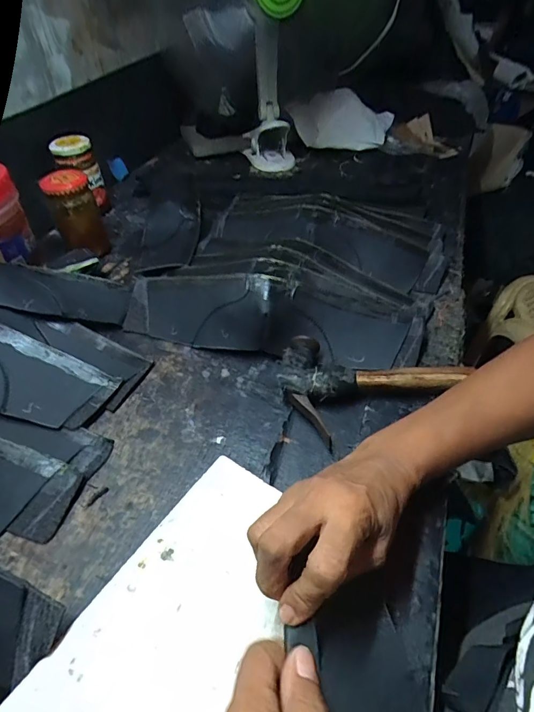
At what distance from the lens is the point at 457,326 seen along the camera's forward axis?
479mm

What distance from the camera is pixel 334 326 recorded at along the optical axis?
1.458 feet

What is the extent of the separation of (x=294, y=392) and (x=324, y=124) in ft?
2.08

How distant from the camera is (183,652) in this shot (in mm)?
253

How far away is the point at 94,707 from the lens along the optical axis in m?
0.24

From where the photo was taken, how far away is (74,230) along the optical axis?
55.9cm

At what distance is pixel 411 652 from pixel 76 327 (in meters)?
0.43

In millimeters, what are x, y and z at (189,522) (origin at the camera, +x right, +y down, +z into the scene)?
(-59, 126, 309)

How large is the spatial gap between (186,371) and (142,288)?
0.13 meters

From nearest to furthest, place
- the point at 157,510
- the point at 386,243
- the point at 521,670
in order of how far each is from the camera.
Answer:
the point at 521,670 < the point at 157,510 < the point at 386,243

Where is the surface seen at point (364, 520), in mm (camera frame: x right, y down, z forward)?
(55, 93, 232)

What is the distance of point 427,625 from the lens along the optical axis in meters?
0.28

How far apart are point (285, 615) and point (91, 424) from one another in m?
0.26

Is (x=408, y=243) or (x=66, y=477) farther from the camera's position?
(x=408, y=243)

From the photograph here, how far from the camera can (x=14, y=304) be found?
44.0cm

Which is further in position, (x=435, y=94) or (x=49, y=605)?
(x=435, y=94)

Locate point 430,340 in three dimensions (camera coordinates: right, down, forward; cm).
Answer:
(18.8, -1.8, 46.8)

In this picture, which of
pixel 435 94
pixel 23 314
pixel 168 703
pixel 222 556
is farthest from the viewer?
pixel 435 94

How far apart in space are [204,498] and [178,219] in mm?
449

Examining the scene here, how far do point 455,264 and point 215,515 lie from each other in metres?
0.47

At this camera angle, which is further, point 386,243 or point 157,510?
point 386,243

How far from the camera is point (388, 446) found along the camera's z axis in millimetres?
304

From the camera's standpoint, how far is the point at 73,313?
469 mm
